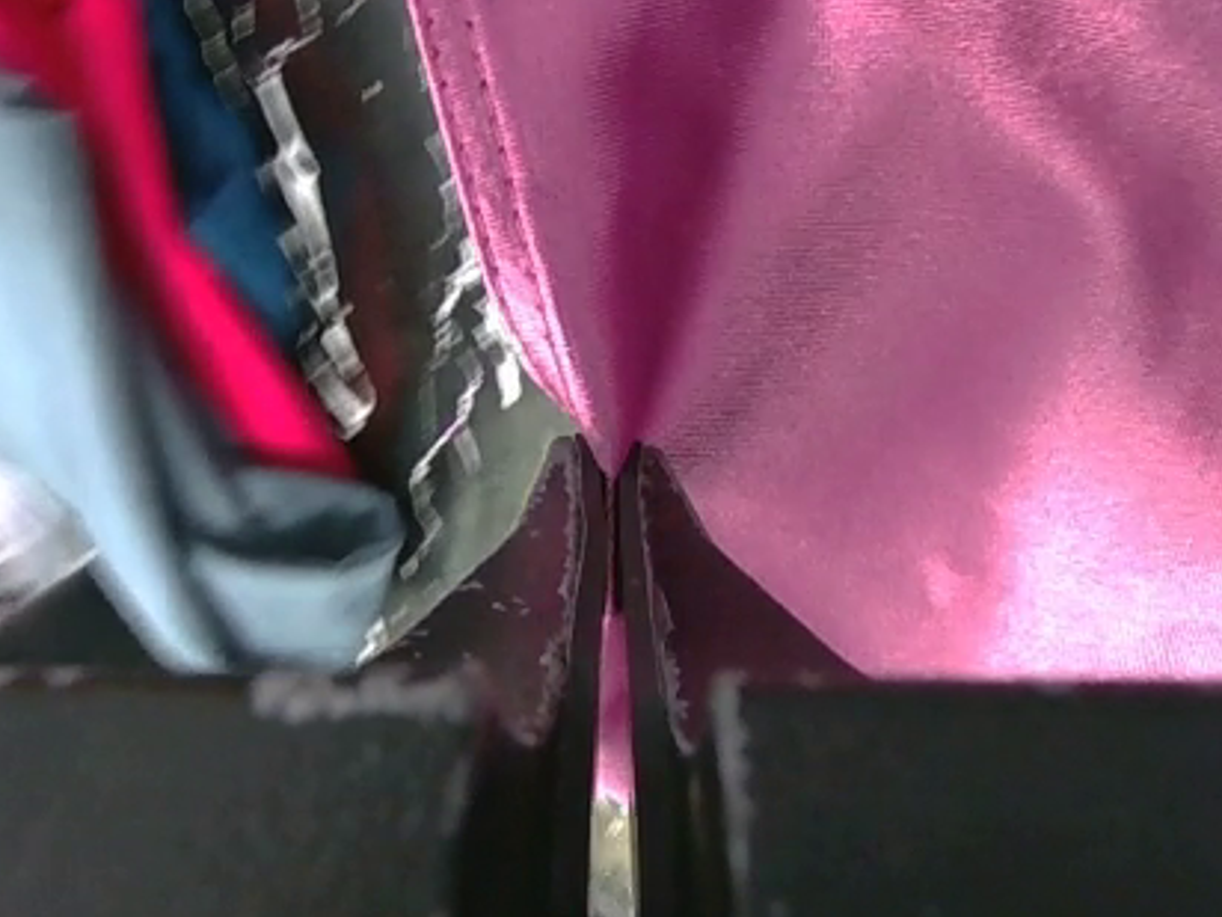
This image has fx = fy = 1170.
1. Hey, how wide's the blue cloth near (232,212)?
0.8 inches
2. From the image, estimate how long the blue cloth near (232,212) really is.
3.5 inches
